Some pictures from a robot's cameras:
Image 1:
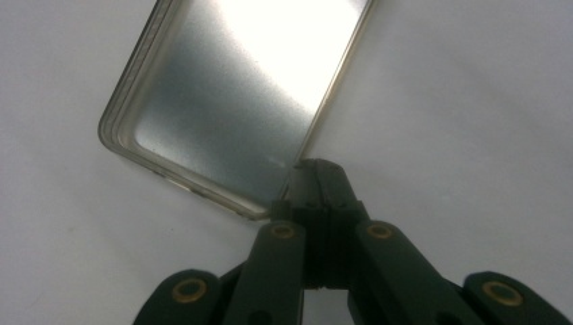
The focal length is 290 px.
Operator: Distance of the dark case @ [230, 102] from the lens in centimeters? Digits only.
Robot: 12.0
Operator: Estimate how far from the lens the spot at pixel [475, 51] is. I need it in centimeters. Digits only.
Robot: 10.8
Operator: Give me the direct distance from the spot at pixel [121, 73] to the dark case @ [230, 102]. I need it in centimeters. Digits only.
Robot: 5.2
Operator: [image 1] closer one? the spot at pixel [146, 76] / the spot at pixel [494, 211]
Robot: spot at pixel [494, 211]
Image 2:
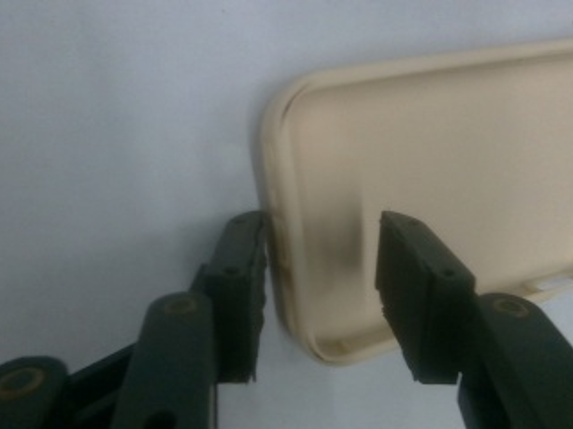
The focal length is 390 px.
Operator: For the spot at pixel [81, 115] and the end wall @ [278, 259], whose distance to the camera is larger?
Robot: end wall @ [278, 259]
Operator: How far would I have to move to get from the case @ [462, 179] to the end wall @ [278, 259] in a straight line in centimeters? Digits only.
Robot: 6.5
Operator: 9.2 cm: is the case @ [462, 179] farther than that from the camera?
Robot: yes
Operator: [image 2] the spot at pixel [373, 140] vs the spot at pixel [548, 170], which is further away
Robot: spot at pixel [548, 170]
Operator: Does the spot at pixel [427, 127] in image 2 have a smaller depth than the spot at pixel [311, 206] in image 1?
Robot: no
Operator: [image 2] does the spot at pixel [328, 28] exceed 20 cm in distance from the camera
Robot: no
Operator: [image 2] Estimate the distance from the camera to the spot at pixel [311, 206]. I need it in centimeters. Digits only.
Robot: 11.0
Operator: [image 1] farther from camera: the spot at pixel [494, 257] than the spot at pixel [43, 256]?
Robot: no
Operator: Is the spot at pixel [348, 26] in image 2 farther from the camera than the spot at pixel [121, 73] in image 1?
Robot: no
